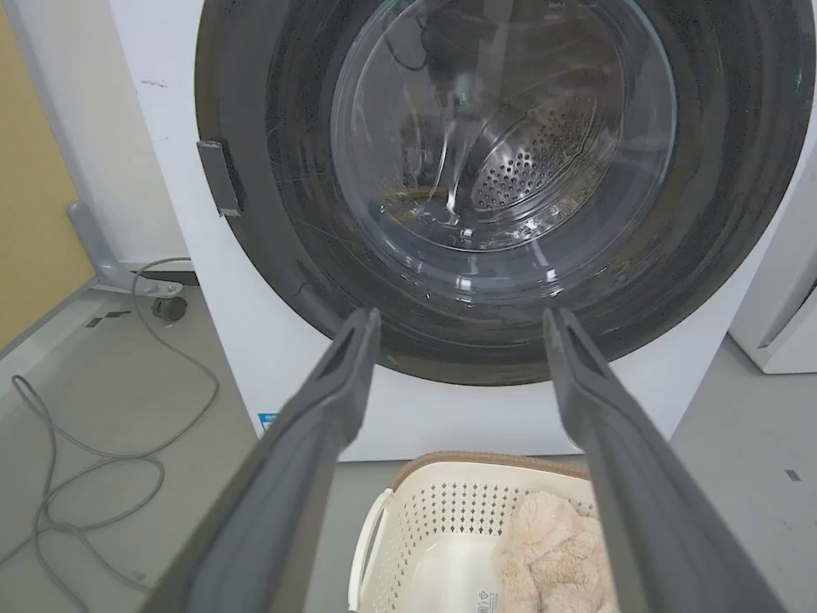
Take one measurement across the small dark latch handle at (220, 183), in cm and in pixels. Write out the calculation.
True size ~ 6.2 cm
Edge pixels: (210, 140), (229, 216)
Apparent size = sqrt((229 - 210)**2 + (216 - 140)**2) = 78 px
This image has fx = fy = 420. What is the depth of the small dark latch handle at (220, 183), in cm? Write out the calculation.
Depth = focal length * true size / apparent size = 420 * 6.2 / 78 = 33.4 cm
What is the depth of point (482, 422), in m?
0.582
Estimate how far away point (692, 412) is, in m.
0.758
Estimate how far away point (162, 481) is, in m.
0.618
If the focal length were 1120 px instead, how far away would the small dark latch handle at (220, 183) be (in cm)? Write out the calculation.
Depth = focal length * true size / apparent size = 1120 * 6.2 / 78 = 89.0 cm
